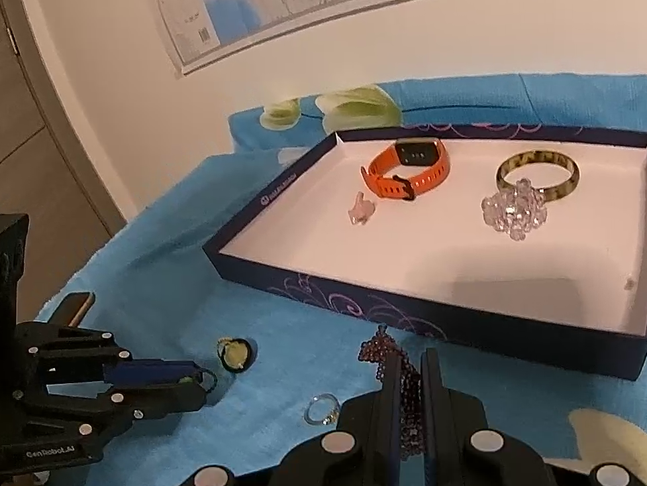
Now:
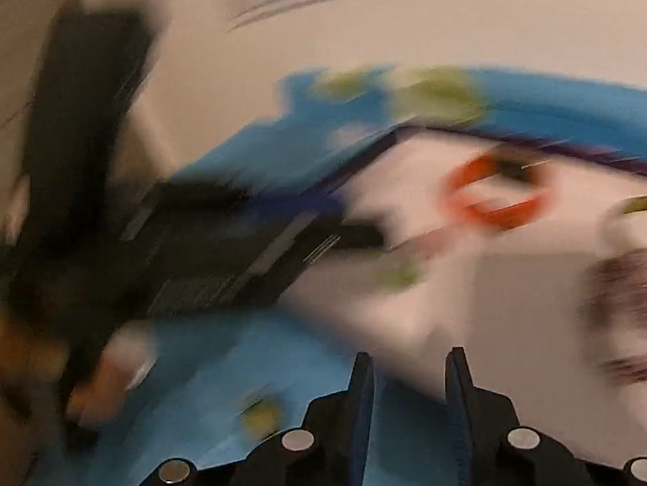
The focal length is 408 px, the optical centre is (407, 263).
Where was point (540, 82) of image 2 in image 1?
[441, 84]
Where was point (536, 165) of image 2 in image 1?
[438, 145]
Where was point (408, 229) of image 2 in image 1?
[341, 208]
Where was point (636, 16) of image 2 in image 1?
[511, 15]
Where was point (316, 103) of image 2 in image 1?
[260, 132]
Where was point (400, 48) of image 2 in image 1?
[327, 76]
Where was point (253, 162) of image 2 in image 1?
[212, 187]
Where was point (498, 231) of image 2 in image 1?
[413, 197]
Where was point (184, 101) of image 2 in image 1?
[139, 152]
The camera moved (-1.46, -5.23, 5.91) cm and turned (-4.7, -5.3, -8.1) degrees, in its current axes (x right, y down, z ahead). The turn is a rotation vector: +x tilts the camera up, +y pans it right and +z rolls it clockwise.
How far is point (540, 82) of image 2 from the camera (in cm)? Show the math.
Same point in image 1: (441, 84)
Lens distortion: too large to triangulate
Depth ≈ 31.0 cm
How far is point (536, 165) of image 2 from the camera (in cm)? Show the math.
Same point in image 1: (438, 145)
Lens distortion: too large to triangulate
Depth ≈ 24.6 cm
